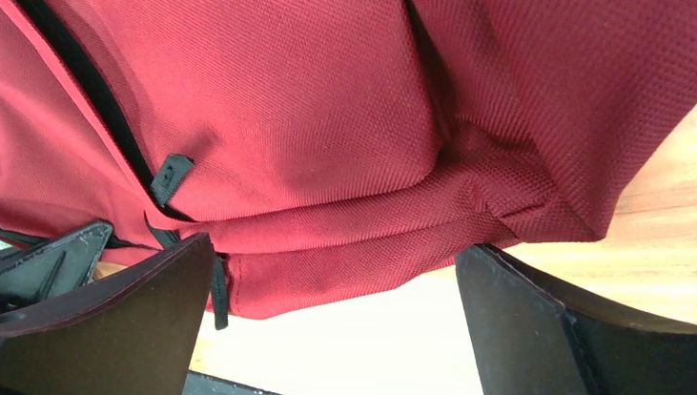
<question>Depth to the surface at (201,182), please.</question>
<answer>It's roughly 7.7 inches from the lens.</answer>
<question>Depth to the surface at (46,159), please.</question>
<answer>It's roughly 9.6 inches from the lens.</answer>
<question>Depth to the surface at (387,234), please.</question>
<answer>It's roughly 6.4 inches from the lens.</answer>
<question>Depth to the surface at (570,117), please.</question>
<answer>It's roughly 4.3 inches from the lens.</answer>
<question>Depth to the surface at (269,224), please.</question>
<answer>It's roughly 7.5 inches from the lens.</answer>
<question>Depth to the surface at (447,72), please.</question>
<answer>It's roughly 5.2 inches from the lens.</answer>
